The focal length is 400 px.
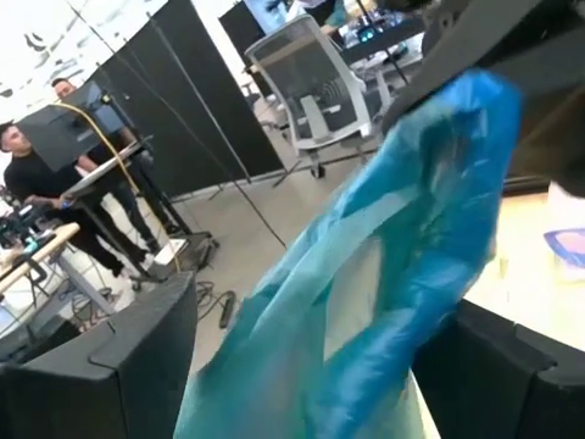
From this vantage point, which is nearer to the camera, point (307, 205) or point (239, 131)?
point (307, 205)

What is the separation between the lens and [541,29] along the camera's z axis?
0.312ft

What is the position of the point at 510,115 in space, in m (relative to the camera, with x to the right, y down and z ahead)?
(0.038, -0.018, 0.070)

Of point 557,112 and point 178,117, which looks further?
point 178,117

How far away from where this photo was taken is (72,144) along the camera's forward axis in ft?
7.72

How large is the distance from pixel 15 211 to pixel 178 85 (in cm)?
172.4

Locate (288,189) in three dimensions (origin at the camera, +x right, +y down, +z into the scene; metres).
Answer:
(-0.040, -0.239, 3.190)

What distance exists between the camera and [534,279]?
50.4 cm

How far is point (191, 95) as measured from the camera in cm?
336.1

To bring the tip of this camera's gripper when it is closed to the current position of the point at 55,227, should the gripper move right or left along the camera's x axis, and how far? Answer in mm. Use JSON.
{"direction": "left", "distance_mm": 1382}

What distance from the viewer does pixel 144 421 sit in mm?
65

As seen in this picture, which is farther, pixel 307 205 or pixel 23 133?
pixel 307 205

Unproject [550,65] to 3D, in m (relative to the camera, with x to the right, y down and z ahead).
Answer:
(0.054, -0.032, 0.085)

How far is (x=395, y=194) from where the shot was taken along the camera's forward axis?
8.0cm

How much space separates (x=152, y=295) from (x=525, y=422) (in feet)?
0.23

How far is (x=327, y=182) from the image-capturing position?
9.570 ft

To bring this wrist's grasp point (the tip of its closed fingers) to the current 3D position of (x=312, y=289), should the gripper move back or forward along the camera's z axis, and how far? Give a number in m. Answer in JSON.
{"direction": "back", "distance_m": 0.030}

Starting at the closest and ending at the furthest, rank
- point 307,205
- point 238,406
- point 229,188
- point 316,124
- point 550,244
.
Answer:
1. point 238,406
2. point 550,244
3. point 316,124
4. point 307,205
5. point 229,188

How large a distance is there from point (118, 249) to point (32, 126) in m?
0.96

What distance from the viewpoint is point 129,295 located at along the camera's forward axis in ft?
9.45

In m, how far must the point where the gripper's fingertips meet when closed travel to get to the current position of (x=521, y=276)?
0.50

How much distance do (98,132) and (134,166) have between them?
337 mm

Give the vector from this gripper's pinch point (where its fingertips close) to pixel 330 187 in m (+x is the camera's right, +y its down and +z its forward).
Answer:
(0.264, -0.249, 2.726)

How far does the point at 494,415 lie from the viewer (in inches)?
2.72

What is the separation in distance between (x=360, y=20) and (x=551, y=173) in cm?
235.2

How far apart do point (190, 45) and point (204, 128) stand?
699mm

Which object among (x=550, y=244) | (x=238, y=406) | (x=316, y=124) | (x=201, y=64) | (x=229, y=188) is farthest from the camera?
(x=229, y=188)
